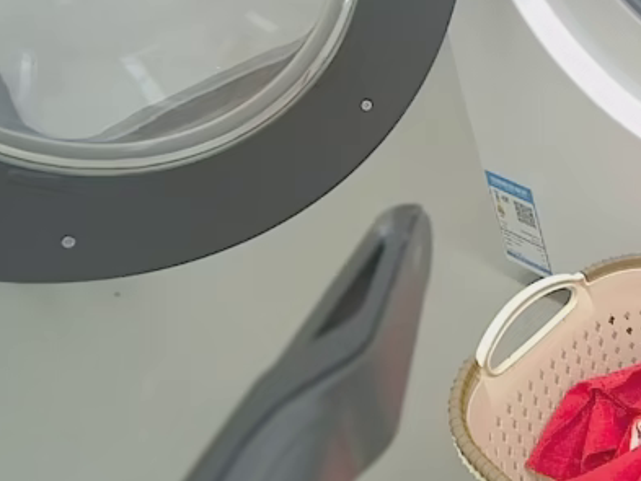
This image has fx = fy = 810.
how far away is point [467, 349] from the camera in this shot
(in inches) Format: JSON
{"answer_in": 30.8}
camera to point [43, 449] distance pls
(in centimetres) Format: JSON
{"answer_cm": 86.5}
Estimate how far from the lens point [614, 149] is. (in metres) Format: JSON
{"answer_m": 0.571}
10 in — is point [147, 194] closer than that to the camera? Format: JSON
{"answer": false}
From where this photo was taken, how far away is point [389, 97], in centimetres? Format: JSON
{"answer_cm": 58.0}
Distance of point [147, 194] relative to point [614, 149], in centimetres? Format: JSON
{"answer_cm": 31.9}
